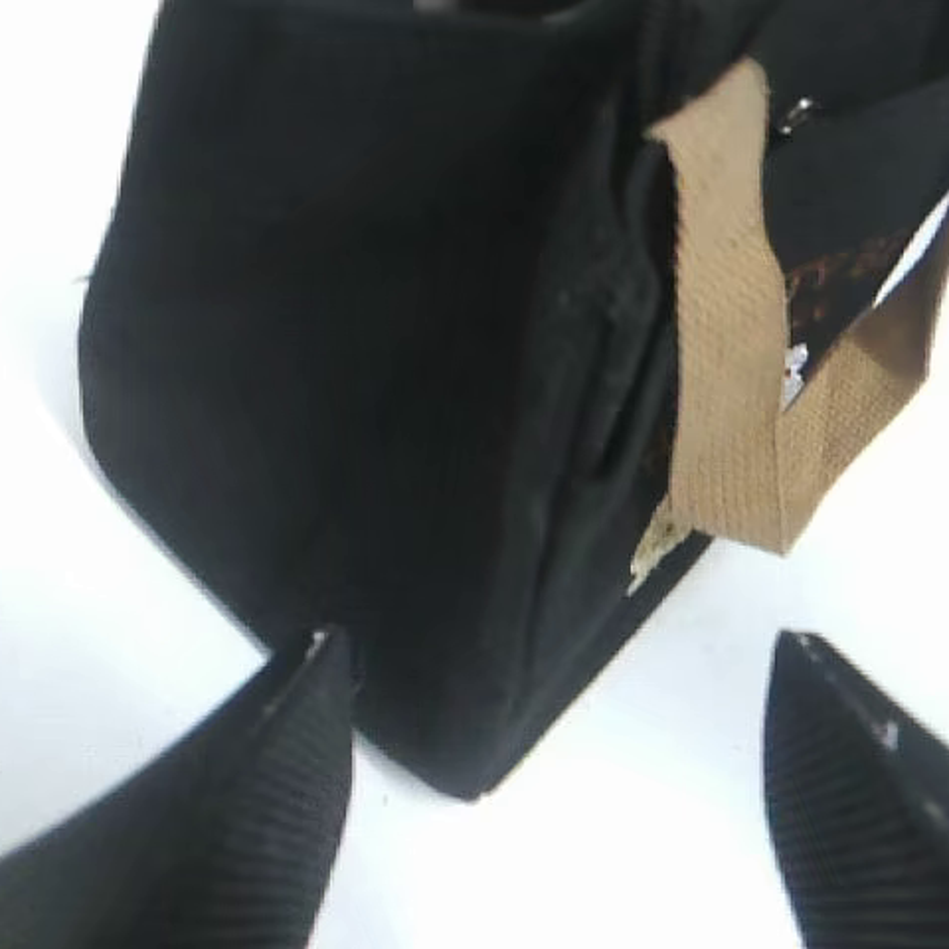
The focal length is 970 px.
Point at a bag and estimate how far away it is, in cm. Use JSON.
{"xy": [392, 394], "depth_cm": 19.6}
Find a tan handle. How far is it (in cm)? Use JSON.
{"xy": [758, 465], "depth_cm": 22.5}
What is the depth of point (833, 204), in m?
0.212
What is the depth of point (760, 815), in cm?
28.7
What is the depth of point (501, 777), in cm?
26.6
